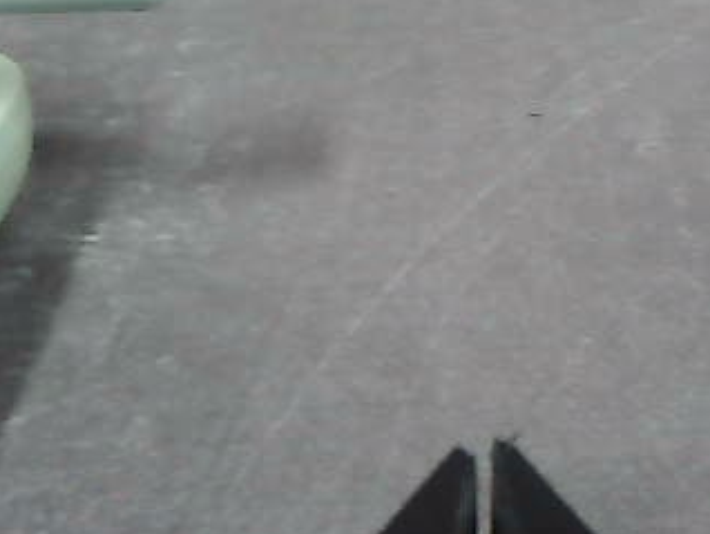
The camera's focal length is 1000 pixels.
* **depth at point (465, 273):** 36.0 cm.
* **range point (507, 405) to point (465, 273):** 6.9 cm.
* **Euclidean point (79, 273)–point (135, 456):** 9.8 cm.
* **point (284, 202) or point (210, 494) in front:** Point (210, 494).
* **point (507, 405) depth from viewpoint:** 30.3 cm.
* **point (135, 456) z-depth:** 29.8 cm.
